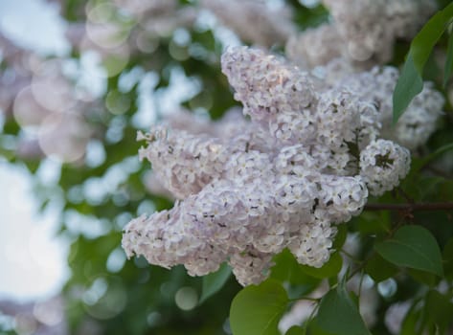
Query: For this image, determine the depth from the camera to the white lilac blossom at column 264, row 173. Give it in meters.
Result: about 0.622 meters
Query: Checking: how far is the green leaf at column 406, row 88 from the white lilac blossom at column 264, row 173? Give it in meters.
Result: about 0.091 meters
